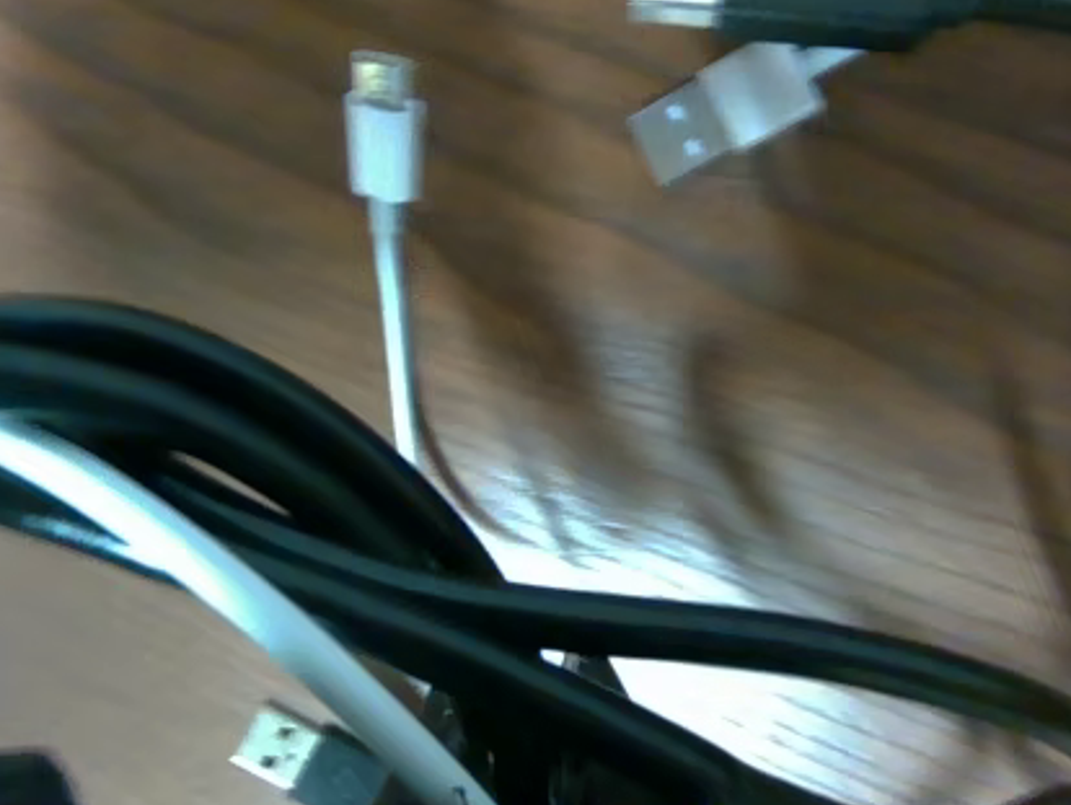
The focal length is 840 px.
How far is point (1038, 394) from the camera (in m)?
0.121
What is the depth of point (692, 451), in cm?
13.9
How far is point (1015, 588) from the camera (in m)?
0.126
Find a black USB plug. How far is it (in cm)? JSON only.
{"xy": [870, 9], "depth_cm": 11.5}
